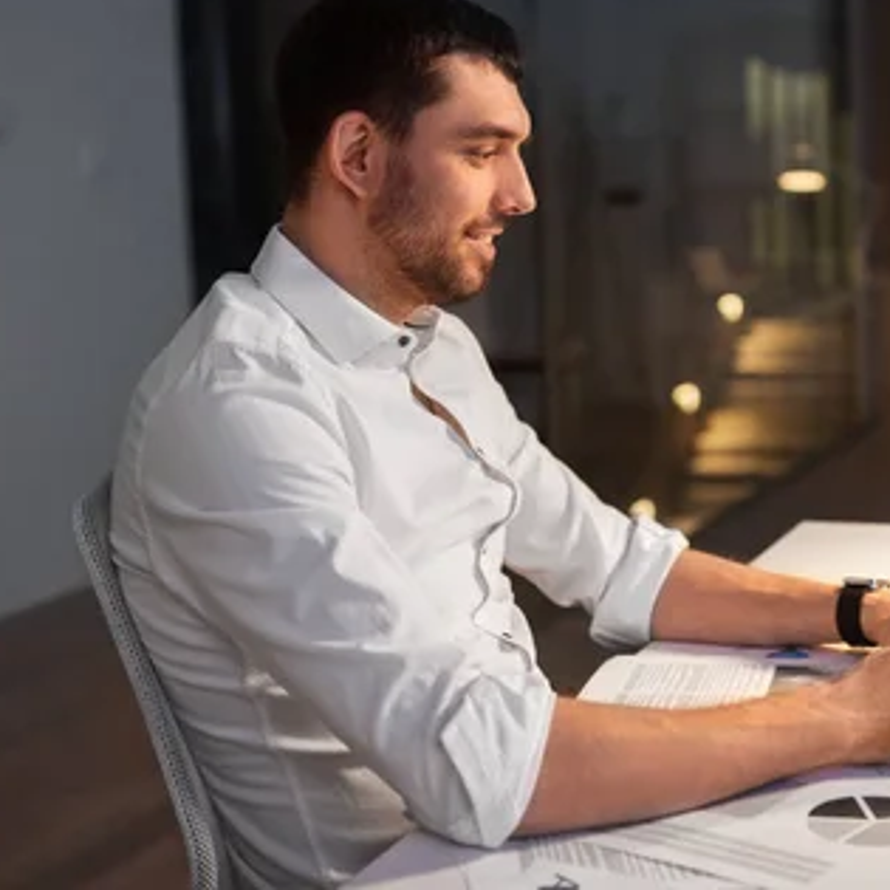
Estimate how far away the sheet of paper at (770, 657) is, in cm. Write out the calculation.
Opposite edges: (636, 654), (867, 654)
Physical size ≈ 22.7 cm
Size in pixels = 867 - 636 = 231 px
Focal length ≈ 1530 px
Depth = focal length * physical size / size in pixels = 1530 * 22.7 / 231 = 150.4 cm
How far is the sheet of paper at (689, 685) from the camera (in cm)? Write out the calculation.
Opposite edges: (589, 677), (771, 686)
Physical size ≈ 17.0 cm
Size in pixels = sqrt((771 - 589)^2 + (686 - 677)^2) = 182 px
Depth = focal length * physical size / size in pixels = 1530 * 17.0 / 182 = 142.9 cm
